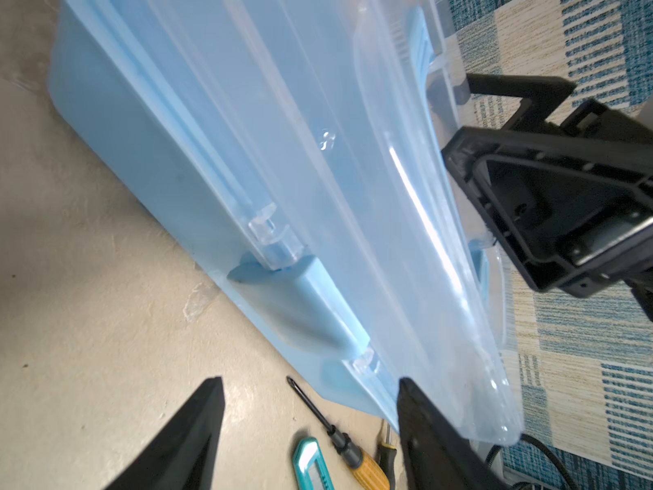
relative depth the teal knife located at <309, 466> wrt the spot at pixel <26, 181> - 0.11 m.
depth gap the spot at pixel <375, 419> vs the spot at pixel <549, 93> - 0.14 m.
the spot at pixel <212, 464> depth - 0.08 m.
camera range to the spot at pixel <101, 45> - 0.06 m.
depth to the spot at pixel <627, 177> - 0.11 m.
distance camera to the spot at pixel <602, 355> - 0.55 m.
